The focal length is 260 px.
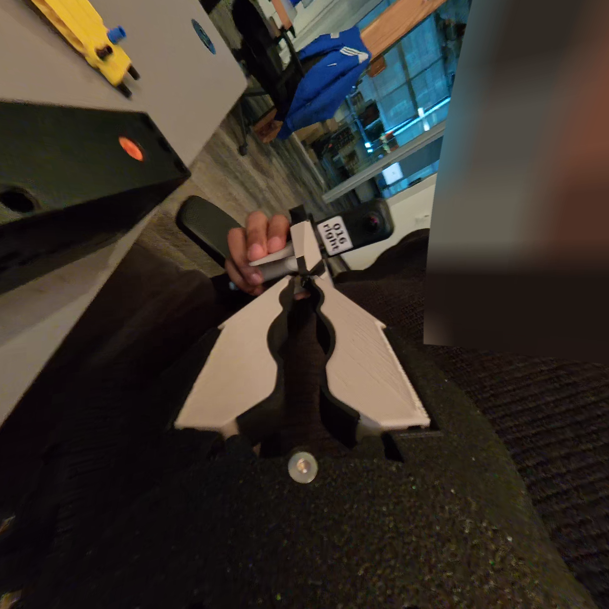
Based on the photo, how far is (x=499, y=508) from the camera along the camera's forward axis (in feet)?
0.163

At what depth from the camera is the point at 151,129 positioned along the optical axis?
9.1 cm

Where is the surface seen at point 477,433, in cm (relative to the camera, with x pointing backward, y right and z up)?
(-6.2, 4.2, -3.1)

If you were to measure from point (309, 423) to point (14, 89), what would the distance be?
0.220m

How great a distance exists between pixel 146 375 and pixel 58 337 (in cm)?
10.3

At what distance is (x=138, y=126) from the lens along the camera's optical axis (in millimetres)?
86

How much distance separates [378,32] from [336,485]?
283.9cm

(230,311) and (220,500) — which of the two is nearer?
(220,500)

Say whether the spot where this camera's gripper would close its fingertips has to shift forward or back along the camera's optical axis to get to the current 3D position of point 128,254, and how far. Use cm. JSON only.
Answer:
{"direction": "forward", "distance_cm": 9.4}

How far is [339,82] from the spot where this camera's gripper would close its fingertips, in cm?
208.0

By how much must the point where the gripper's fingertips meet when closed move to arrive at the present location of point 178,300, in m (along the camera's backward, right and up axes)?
(-0.110, -0.129, -0.011)

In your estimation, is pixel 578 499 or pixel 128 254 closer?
pixel 578 499

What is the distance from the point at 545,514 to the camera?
0.121 metres

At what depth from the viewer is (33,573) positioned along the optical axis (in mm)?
131

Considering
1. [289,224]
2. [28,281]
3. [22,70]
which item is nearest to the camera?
[28,281]

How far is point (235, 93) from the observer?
0.327 m

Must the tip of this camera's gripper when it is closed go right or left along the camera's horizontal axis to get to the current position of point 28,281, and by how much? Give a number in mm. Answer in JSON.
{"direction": "left", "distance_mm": 97}

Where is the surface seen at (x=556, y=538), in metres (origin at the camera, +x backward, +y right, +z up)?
(-0.117, 0.115, -0.107)

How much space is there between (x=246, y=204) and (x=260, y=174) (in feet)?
1.812

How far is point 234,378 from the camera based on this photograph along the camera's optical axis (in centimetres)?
7.5

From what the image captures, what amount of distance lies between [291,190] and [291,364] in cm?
286.9

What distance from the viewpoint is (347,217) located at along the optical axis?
28.3 centimetres

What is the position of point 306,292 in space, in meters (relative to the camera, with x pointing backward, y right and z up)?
(-0.242, 0.002, 0.012)

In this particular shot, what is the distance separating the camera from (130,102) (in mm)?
165

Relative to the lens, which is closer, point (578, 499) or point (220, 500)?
point (220, 500)

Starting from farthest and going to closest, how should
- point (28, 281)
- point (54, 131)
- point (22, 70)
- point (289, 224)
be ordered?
point (289, 224) > point (22, 70) > point (28, 281) > point (54, 131)

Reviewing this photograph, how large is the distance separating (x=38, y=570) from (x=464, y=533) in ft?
0.695
